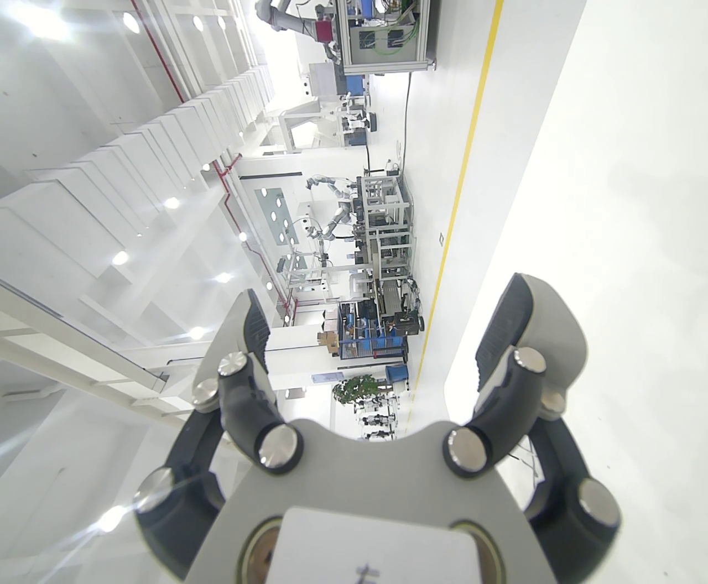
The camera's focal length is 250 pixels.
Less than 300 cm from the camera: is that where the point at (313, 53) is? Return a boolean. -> false
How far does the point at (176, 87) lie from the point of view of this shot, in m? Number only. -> 3.749
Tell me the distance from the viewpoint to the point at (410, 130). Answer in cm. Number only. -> 387.3
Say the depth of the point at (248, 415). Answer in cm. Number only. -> 6.8
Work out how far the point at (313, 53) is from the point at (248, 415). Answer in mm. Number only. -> 7073
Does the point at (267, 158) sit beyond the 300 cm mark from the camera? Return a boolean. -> true
